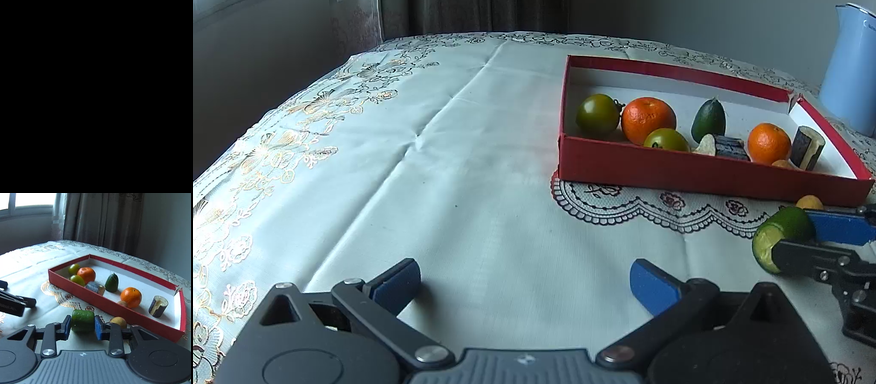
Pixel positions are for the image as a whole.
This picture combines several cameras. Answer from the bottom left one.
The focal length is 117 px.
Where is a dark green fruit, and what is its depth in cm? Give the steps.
Location: (112, 283)
Opposite edges: (110, 292), (113, 272)
Apparent size = sqrt((113 - 110)**2 + (292 - 272)**2) = 20 px
Real size ~ 4.6 cm
Depth = focal length * real size / apparent size = 117 * 4.6 / 20 = 26.9 cm
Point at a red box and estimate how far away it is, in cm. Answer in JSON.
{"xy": [99, 302], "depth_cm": 20.5}
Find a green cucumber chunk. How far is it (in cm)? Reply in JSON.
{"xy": [83, 320], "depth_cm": 14.0}
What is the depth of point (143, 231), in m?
1.017
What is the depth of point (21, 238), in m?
0.783
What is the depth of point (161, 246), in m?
0.895
